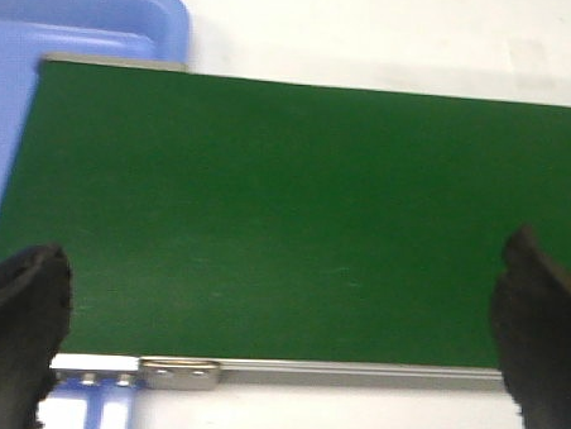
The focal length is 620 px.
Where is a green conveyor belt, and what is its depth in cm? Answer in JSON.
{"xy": [234, 217], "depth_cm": 30.2}
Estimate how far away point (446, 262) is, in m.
0.307
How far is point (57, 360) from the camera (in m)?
0.258
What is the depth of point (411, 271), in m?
0.302
